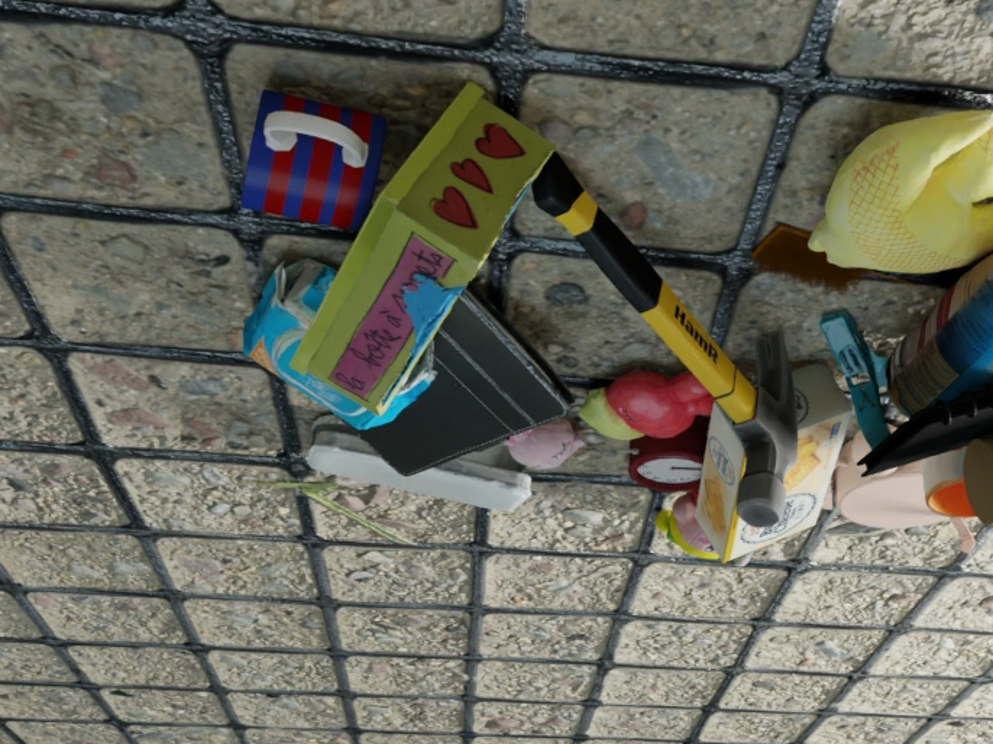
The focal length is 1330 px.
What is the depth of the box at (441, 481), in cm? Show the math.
Opposite edges: (310, 445), (532, 491)
True size across the line of sight ≈ 21.2 cm
Size in pixels = √((532 - 310)² + (491 - 445)²) = 227 px
Depth = focal length × true size / size in pixels = 1330 × 21.2 / 227 = 124.2 cm
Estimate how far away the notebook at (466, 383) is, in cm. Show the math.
Opposite edges: (526, 342), (401, 473)
True size across the line of sight ≈ 14.7 cm
Size in pixels = √((526 - 401)² + (473 - 342)²) = 181 px
Depth = focal length × true size / size in pixels = 1330 × 14.7 / 181 = 108.0 cm
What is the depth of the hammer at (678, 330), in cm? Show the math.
Opposite edges: (553, 152), (785, 509)
True size across the line of sight ≈ 31.0 cm
Size in pixels = √((785 - 553)² + (509 - 152)²) = 426 px
Depth = focal length × true size / size in pixels = 1330 × 31.0 / 426 = 96.8 cm
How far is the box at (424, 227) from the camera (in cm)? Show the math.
Opposite edges: (506, 112), (332, 385)
True size across the line of sight ≈ 21.4 cm
Size in pixels = √((506 - 332)² + (385 - 112)²) = 324 px
Depth = focal length × true size / size in pixels = 1330 × 21.4 / 324 = 87.8 cm
